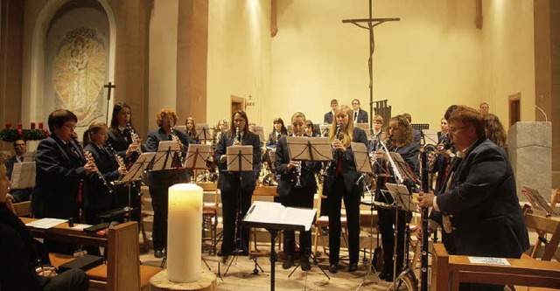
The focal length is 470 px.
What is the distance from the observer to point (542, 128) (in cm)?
689

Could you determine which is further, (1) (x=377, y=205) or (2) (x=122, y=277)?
(1) (x=377, y=205)

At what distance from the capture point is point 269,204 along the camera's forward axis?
338cm

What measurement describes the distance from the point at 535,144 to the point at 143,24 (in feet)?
25.6

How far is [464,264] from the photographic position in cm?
217

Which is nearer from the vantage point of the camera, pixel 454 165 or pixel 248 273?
pixel 454 165

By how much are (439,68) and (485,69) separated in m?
1.35

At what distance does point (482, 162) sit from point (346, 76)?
1327cm

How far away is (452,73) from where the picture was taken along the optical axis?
49.2 feet

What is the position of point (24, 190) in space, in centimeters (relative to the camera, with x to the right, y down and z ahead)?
(-336, 59, 622)

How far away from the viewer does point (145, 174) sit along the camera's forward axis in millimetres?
8461

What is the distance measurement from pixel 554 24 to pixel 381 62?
22.4 ft

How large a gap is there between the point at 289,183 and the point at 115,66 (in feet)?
20.3

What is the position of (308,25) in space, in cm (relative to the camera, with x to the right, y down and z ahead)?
(96, -406, 1600)

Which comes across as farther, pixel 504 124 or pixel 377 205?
pixel 504 124

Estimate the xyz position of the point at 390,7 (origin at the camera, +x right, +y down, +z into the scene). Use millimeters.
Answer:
(3643, -4550, 15555)

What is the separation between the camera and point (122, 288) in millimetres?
2799

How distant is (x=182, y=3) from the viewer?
1002 cm

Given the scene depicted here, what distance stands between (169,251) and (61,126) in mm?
2957

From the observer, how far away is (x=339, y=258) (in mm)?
5559

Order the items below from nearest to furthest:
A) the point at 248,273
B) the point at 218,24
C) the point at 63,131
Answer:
1. the point at 63,131
2. the point at 248,273
3. the point at 218,24

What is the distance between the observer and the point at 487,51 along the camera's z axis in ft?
46.8

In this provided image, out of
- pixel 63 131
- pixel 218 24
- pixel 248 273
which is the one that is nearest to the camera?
pixel 63 131
